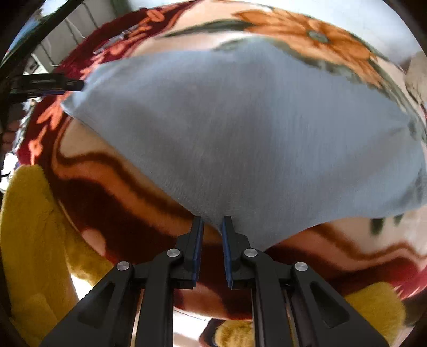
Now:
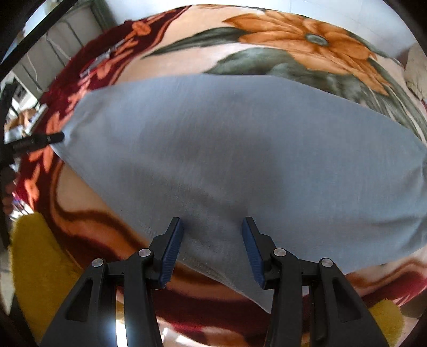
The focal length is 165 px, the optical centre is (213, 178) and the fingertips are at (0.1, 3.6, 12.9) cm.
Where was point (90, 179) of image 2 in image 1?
[98, 128]
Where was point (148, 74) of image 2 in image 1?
[159, 51]
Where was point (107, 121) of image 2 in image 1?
[120, 83]
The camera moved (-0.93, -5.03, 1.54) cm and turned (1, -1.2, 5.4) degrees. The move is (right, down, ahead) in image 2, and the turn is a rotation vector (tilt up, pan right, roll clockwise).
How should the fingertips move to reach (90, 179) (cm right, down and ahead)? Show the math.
Match in image 1: (98, 128)
Lens distortion: too large to triangulate
Depth ≈ 15.2 cm
Right of the camera ≈ -14.4 cm
Down from the camera ≈ 0.1 cm
Offset = (right, down, depth) - fingertips = (-14.4, 0.1, 15.2) - (0.1, 3.6, 12.9) = (-14.5, -3.5, 2.3) cm
Would closing now pinch that exact spot? no
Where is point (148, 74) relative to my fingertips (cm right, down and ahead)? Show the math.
Match in image 1: (159, 51)
Lens distortion: too large to triangulate
Depth ≈ 22.1 cm
Right of the camera ≈ -11.0 cm
Down from the camera ≈ -17.7 cm
Offset = (right, down, depth) - fingertips = (-11.0, -17.7, 22.1) - (0.1, 3.6, 12.9) = (-11.1, -21.3, 9.2) cm
Would closing now pinch that exact spot? no
